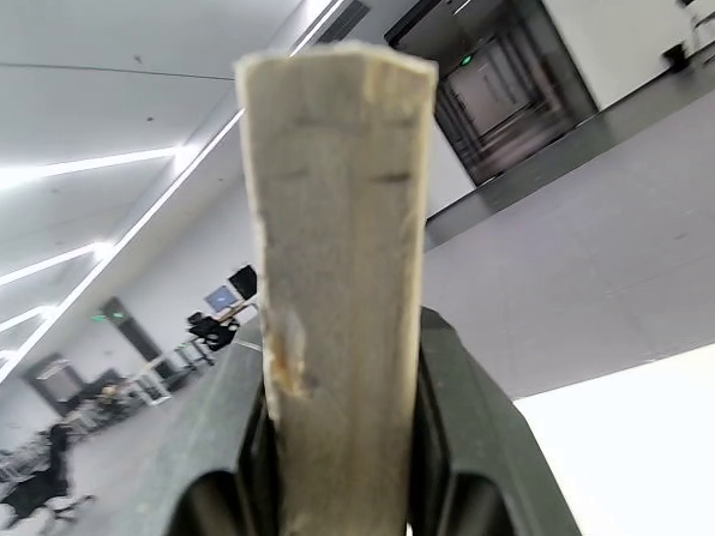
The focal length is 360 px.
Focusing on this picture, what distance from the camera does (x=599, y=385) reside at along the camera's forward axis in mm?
355

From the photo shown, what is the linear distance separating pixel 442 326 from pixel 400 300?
0.020 metres

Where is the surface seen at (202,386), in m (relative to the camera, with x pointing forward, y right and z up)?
(0.064, -0.028, -0.021)

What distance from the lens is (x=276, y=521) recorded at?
6.3 centimetres

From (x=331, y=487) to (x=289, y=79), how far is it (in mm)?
65

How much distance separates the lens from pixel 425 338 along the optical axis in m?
0.070

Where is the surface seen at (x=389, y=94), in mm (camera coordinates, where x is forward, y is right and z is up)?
(52, 4, 24)

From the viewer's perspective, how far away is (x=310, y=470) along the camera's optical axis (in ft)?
0.198

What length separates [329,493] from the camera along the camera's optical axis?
0.062 meters

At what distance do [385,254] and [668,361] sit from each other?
40.2 cm

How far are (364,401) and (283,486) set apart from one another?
0.071 ft

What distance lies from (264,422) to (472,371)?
0.037 m

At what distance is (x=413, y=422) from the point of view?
0.061 metres

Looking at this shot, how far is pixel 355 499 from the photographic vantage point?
62mm

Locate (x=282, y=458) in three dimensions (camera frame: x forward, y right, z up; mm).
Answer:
(60, -13, -32)

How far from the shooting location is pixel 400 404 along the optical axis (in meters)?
0.059

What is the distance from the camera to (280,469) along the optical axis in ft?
0.197
